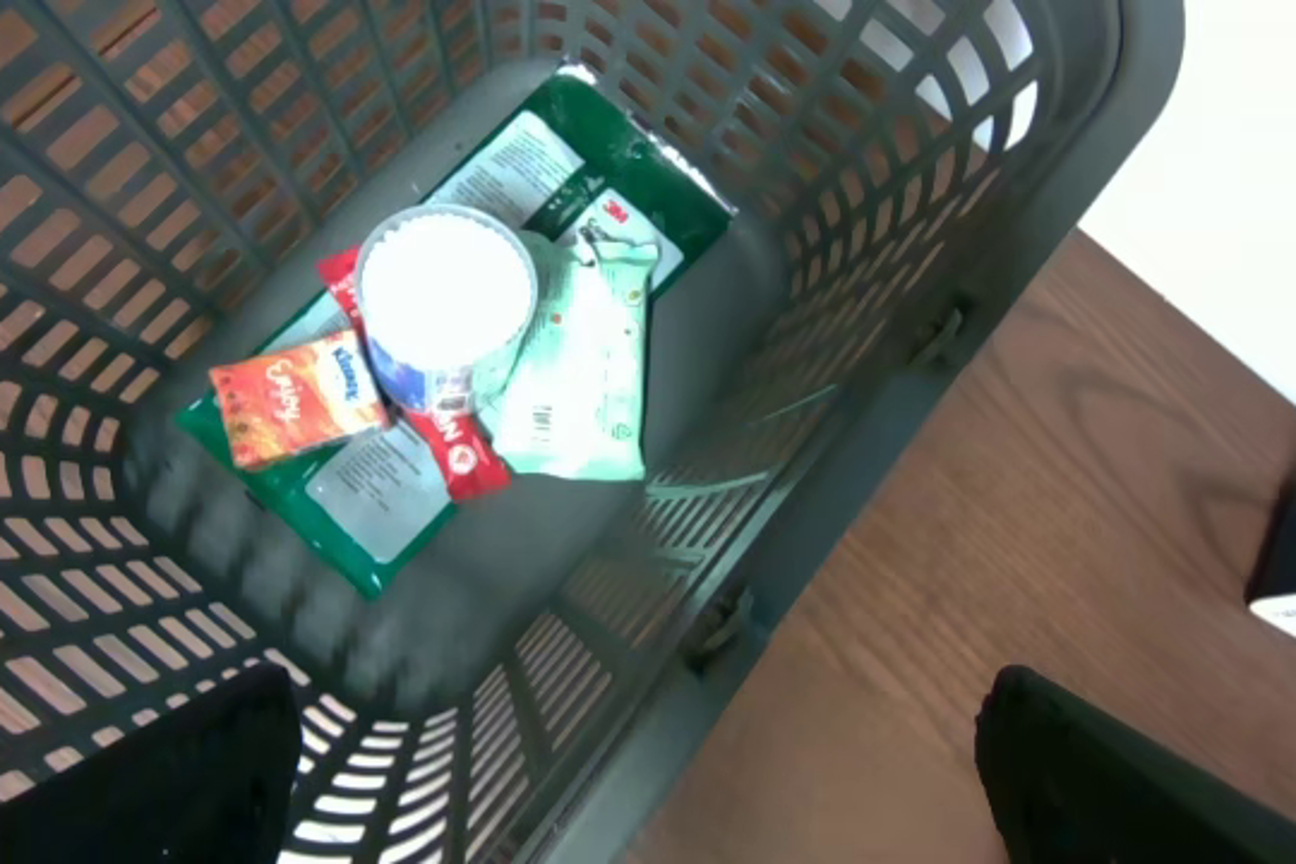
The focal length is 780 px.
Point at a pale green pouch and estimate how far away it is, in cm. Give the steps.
Location: (565, 416)
Opposite edges: (560, 475), (576, 243)
Span in the image = √((576 - 560)² + (475 - 243)²) = 233 px
Physical span ≈ 12.9 cm
Distance from the camera = focal length · physical span / span in the image = 780 · 12.9 / 233 = 43.2 cm
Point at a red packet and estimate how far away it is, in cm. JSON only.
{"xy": [474, 469], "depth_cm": 41.2}
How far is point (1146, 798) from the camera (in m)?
0.067
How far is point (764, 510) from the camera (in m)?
0.214
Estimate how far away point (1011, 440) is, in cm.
51.9
